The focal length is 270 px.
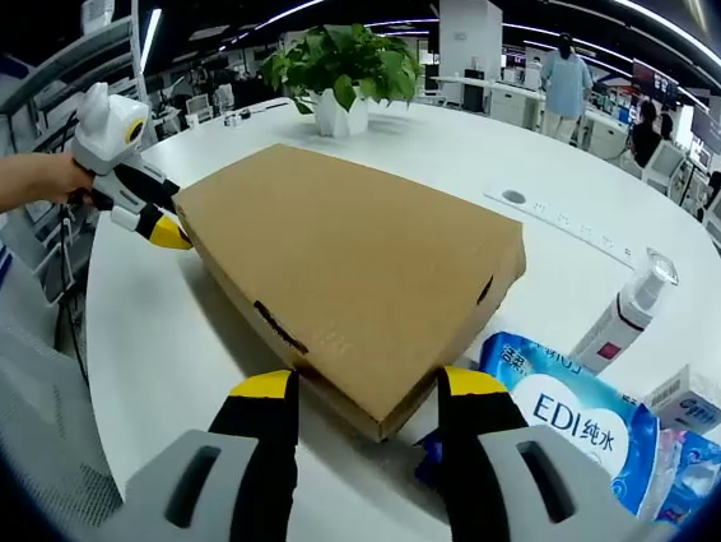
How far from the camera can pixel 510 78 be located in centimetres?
355.9

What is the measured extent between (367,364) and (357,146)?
1.743 ft

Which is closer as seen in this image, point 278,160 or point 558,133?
point 278,160

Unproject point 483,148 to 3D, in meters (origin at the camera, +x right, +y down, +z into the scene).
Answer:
(0.276, -0.272, 0.512)

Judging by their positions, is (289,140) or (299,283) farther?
(289,140)

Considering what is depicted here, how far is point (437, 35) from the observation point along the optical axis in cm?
383.9

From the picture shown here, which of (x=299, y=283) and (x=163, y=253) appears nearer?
(x=299, y=283)

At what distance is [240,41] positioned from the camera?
12.950ft

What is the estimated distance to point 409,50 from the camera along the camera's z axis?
0.466 meters

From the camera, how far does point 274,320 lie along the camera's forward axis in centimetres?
11.6

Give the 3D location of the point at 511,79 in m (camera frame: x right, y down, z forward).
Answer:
(2.895, -3.620, 3.554)

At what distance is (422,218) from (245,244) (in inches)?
4.39

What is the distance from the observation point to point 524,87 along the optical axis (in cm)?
335.0

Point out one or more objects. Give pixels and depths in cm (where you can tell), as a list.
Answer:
- pump bottle [621, 316]
- blue wet-wipe pack [570, 418]: 10.5 cm

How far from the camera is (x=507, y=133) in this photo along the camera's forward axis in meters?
0.625

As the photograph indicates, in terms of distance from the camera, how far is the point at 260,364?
0.640 ft

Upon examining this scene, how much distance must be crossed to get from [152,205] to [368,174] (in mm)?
215

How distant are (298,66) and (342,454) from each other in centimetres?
63.5
